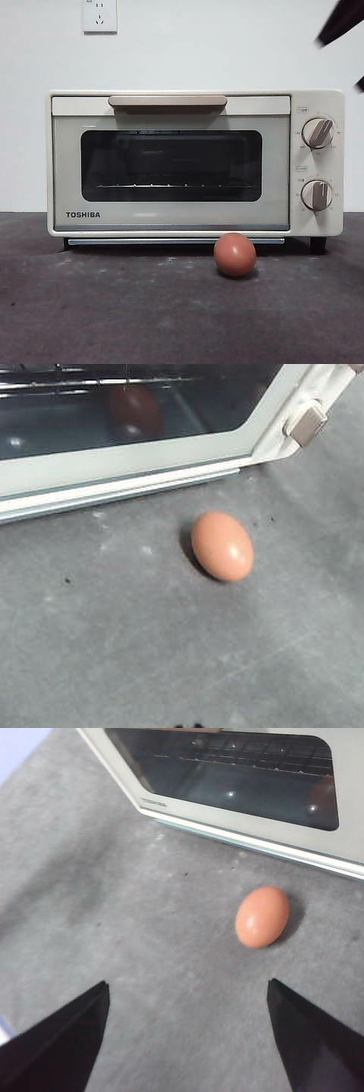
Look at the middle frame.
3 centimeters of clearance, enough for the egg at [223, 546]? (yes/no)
No.
